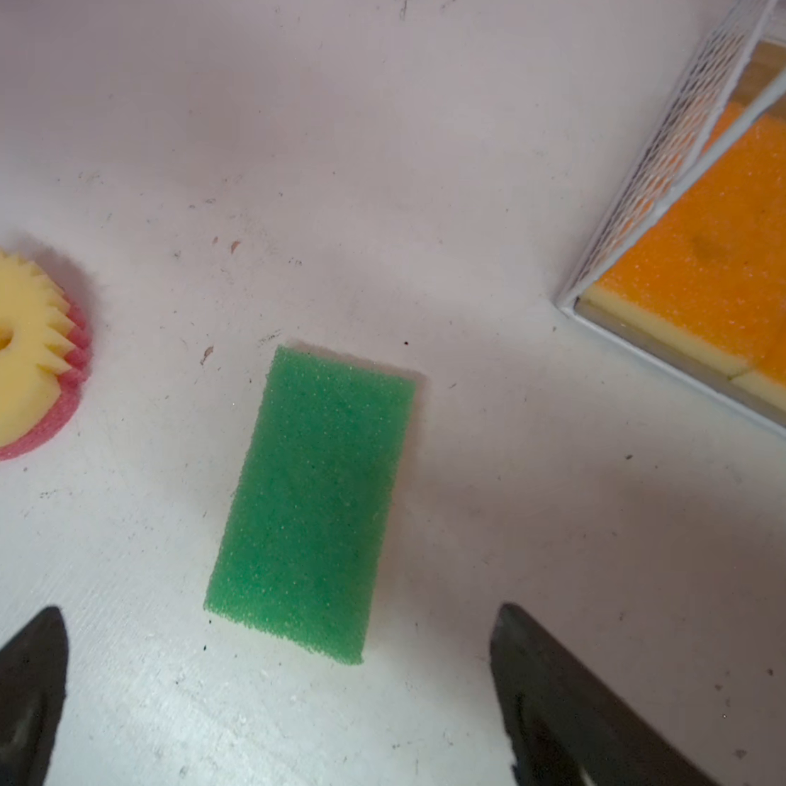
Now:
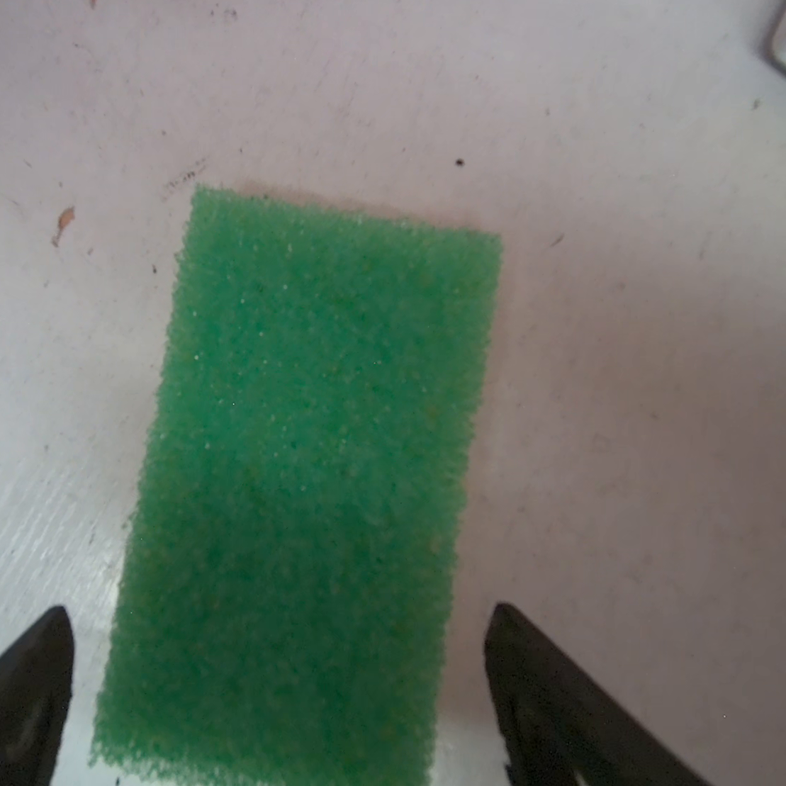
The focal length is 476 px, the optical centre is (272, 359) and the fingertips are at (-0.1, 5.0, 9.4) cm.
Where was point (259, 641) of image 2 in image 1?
[289, 557]
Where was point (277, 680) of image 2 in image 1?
[297, 577]
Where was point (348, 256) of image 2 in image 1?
[344, 383]
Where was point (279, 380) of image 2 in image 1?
[308, 436]
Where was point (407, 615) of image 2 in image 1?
[360, 553]
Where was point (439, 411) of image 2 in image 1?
[381, 457]
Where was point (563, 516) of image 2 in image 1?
[448, 521]
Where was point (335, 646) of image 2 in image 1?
[324, 564]
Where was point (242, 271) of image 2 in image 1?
[295, 385]
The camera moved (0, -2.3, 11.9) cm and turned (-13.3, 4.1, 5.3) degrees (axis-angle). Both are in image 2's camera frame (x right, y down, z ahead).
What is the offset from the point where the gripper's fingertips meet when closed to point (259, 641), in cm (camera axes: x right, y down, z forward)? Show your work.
Match in image 1: (289, 557)
Lens distortion: small
Corrected for the turn = (289, 557) rotated by (13.3, -4.1, -5.3) degrees = (267, 436)
Shift in y = 436 - 641 = -205 px
Pixels from centre = 436 - 359 = 77 px
Depth = (focal length · move down - pixels from centre · move ahead) / shift = (476 · (-2.3) - 77 · 11.9) / (-205) = (-1094.8 - 916.3) / (-205) = -2011.1 / (-205) = 9.8 cm
Right of the camera ≈ -0.3 cm
Down from the camera ≈ 5.4 cm
Offset = (right, down, depth) - fingertips = (-0.3, 5.4, 9.8) - (-0.1, 5.0, 9.4) = (-0.2, 0.4, 0.4) cm
Between the fingers? yes
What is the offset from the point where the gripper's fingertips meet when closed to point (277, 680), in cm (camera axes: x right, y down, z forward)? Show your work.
Match in image 1: (297, 577)
Lens distortion: small
Corrected for the turn = (297, 577) rotated by (13.3, -4.1, -5.3) degrees = (276, 453)
Shift in y = 453 - 680 = -227 px
Pixels from centre = 453 - 359 = 94 px
Depth = (focal length · move down - pixels from centre · move ahead) / shift = (476 · (-2.3) - 94 · 11.9) / (-227) = (-1094.8 - 1118.6) / (-227) = -2213.4 / (-227) = 9.8 cm
Right of the camera ≈ 0.1 cm
Down from the camera ≈ 6.1 cm
Offset = (right, down, depth) - fingertips = (0.1, 6.1, 9.8) - (-0.1, 5.0, 9.4) = (0.2, 1.1, 0.4) cm
Between the fingers? maybe
